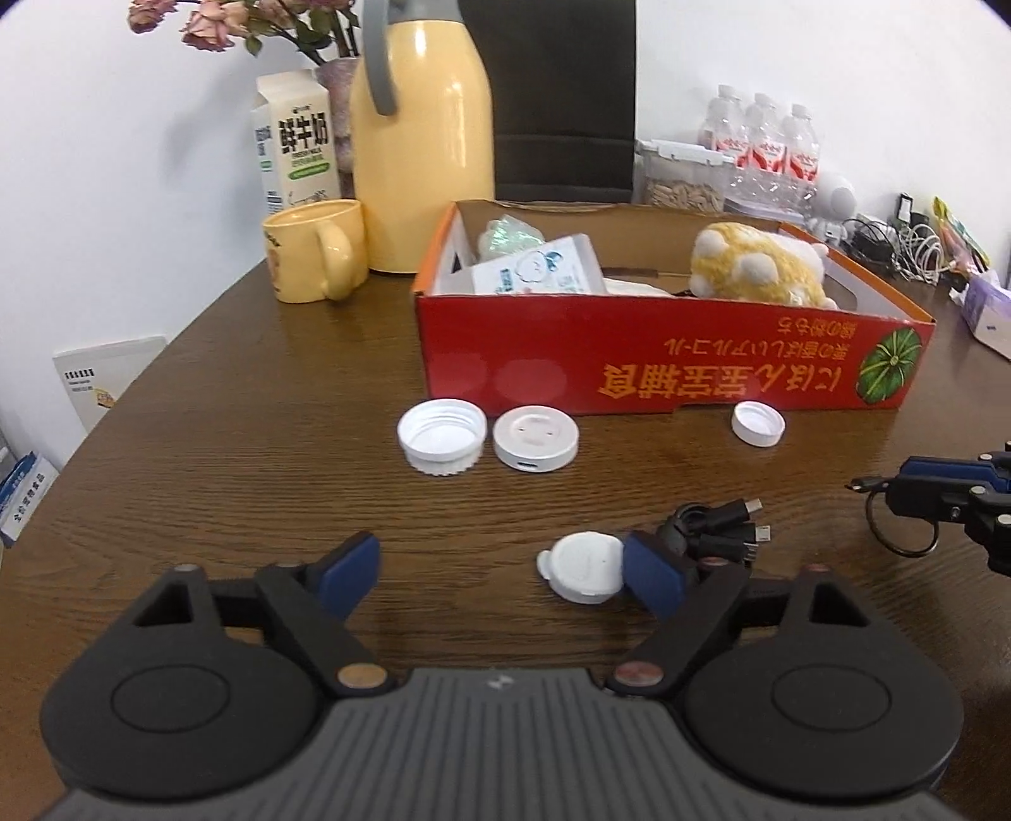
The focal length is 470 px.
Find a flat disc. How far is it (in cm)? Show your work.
Pixel: (536, 439)
Edge pixels: (493, 439), (579, 439)
Apparent size = 579 - 493 = 86 px
Real size: about 4.0 cm
Depth = focal length * real size / apparent size = 470 * 4.0 / 86 = 21.9 cm
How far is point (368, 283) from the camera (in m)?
0.418
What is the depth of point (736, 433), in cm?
23.0
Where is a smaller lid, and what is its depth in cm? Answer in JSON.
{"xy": [759, 425], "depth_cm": 22.4}
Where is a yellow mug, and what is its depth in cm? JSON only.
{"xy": [316, 250], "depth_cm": 35.9}
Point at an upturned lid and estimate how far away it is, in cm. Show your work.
Pixel: (441, 436)
Edge pixels: (398, 442), (487, 431)
Apparent size = sqrt((487 - 398)^2 + (442 - 431)^2) = 90 px
Real size: about 4.1 cm
Depth = focal length * real size / apparent size = 470 * 4.1 / 90 = 21.4 cm
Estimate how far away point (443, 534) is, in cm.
18.8
